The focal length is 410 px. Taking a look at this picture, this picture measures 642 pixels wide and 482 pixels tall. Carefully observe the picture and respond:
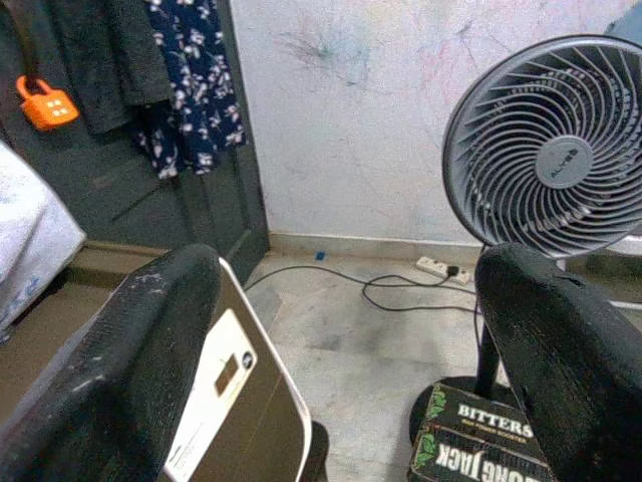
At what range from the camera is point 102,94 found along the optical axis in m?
0.711

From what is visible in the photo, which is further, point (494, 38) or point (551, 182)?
point (494, 38)

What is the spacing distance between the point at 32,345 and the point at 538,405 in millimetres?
281

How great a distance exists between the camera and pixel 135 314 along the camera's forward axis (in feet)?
0.209

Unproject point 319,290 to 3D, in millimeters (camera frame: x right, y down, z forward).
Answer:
(-12, 153, 1268)

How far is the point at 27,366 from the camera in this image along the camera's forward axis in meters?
0.235

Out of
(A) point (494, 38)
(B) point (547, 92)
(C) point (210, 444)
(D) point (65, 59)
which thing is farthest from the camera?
(A) point (494, 38)

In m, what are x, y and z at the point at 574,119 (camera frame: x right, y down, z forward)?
(0.279, -0.135, 0.452)

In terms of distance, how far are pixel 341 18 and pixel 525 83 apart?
2.594ft

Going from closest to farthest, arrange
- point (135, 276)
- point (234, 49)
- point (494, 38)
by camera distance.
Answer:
point (135, 276)
point (494, 38)
point (234, 49)

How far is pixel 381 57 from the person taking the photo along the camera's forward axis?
3.657 ft

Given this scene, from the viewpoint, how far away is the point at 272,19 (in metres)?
1.131

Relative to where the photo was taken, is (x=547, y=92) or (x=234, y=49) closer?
(x=547, y=92)

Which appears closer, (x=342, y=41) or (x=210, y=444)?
(x=210, y=444)

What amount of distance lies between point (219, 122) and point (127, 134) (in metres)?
0.255

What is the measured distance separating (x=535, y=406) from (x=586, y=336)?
0.020 metres

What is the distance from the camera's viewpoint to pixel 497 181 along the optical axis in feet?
1.628

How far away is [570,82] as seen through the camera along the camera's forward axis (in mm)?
443

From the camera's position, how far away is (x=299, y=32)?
3.716 ft

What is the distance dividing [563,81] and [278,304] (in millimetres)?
955

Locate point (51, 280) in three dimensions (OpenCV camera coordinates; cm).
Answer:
(-20.2, 2.9, 30.3)

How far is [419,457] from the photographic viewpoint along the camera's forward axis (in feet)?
2.313

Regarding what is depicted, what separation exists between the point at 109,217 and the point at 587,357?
83.5 cm
